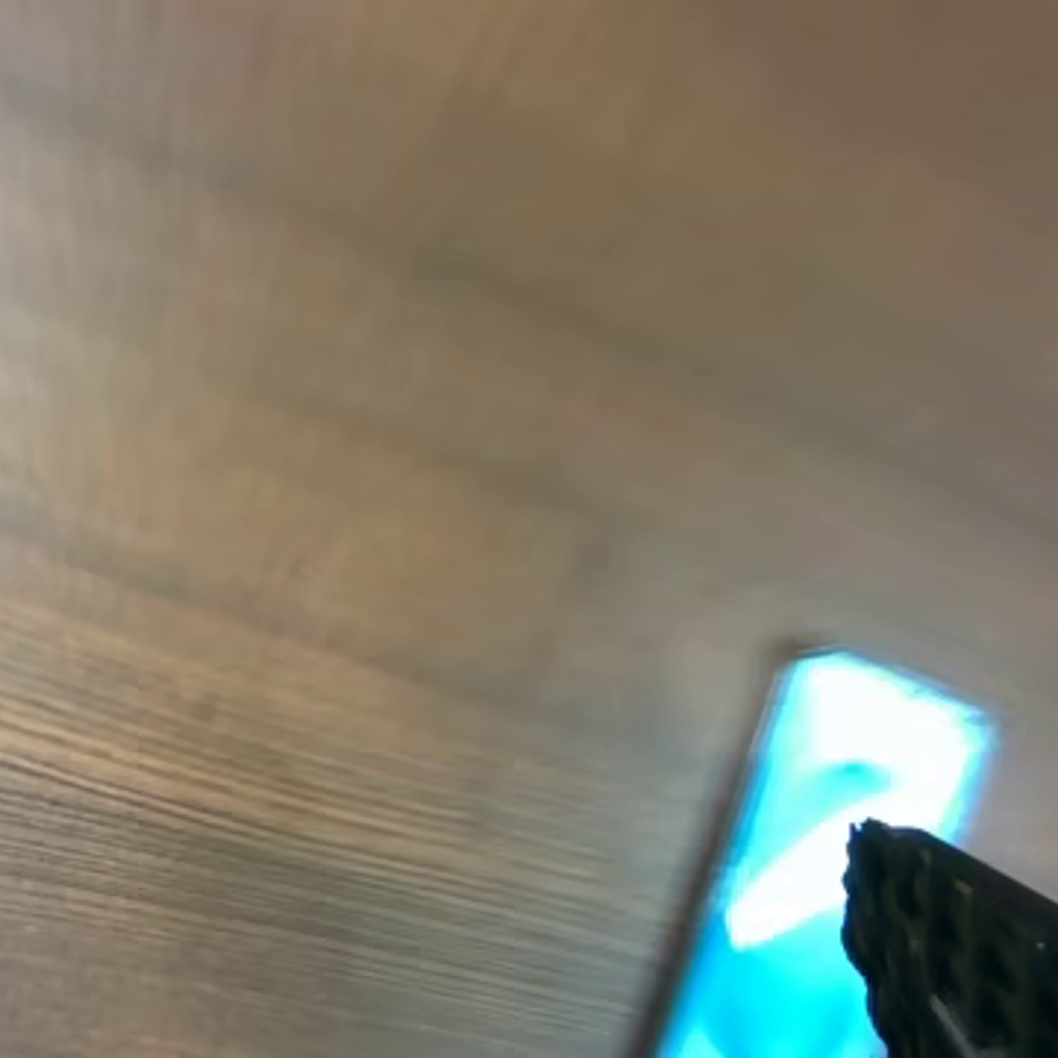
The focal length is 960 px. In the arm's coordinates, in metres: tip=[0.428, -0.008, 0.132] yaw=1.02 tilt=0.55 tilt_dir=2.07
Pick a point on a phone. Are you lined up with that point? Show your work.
Phone: at (818, 844)
Going straight down, the gripper lands at: (245, 677)
Gap right in the image ≈ 0.166 m
Gap up in the image ≈ -0.054 m
Image right, in the arm's axes = (cos(yaw), sin(yaw)) = (cos(1.02), sin(1.02)) = (0.523, 0.852)
Image up, in the arm's axes = (-sin(yaw), cos(yaw)) = (-0.852, 0.523)
Move = gap right × image right + gap up × image up = 0.166 × (0.523, 0.852) + (-0.054) × (-0.852, 0.523) = (0.133, 0.113) m
Goal = tip + move = (0.428, -0.008) + (0.133, 0.113) = (0.561, 0.105) m
Distance to move = √(0.133² + 0.113²) = 0.175 m
Lined up (within 0.02 m)? 0.175 ≥ 0.02, so no
